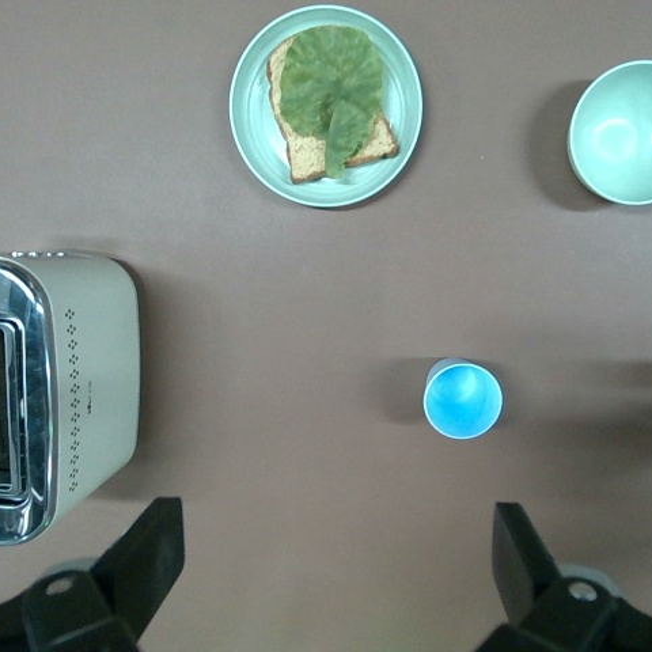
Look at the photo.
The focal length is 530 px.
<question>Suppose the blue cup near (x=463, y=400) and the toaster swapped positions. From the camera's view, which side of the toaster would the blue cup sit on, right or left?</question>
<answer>left</answer>
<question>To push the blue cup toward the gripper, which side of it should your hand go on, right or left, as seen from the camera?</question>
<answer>right</answer>
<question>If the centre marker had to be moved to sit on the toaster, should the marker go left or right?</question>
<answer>left</answer>
